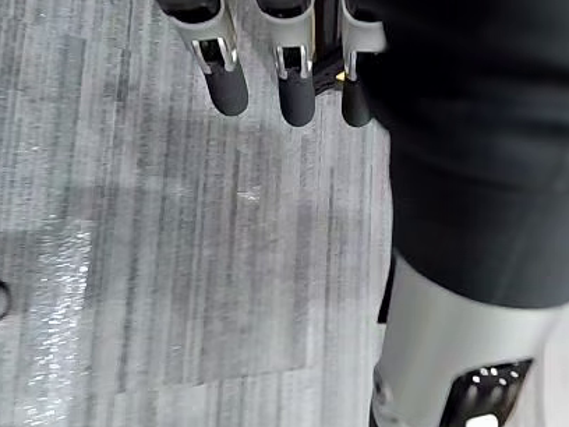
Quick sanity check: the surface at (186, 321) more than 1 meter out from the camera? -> no
